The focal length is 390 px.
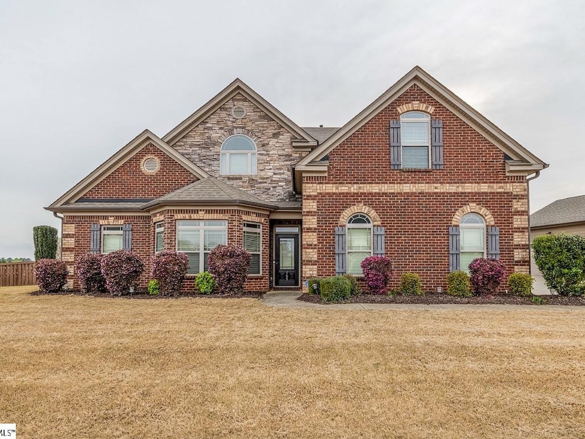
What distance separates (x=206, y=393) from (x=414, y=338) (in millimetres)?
3637

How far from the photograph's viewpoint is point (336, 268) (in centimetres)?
1238

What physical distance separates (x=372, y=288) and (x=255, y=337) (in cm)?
600

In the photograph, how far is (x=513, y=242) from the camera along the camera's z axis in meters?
12.2

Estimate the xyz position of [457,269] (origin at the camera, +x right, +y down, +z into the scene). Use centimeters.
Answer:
(513, 155, 1219)

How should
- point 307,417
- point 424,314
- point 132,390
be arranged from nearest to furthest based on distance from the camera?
point 307,417 < point 132,390 < point 424,314

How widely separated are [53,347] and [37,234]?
1719 cm

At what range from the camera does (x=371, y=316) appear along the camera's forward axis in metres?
8.44

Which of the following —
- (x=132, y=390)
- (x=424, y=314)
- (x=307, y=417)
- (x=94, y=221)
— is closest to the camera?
(x=307, y=417)

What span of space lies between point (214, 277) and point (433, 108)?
28.9ft

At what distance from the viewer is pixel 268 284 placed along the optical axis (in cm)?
1402

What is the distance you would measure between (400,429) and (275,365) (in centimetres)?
211

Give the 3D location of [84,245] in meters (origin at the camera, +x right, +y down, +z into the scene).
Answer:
(-7.82, 0.98, 14.95)

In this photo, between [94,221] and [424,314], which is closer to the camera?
[424,314]

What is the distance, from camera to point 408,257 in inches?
486

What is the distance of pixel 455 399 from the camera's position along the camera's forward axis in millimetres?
4070

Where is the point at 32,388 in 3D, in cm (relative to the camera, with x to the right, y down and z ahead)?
(-291, 189, 445)

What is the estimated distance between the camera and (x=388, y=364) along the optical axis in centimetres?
521

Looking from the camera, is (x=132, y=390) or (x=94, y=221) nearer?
(x=132, y=390)

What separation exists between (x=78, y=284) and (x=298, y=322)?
416 inches

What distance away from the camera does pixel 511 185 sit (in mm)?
12394

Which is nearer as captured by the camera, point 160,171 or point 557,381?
point 557,381

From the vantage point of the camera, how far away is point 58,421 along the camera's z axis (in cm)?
367
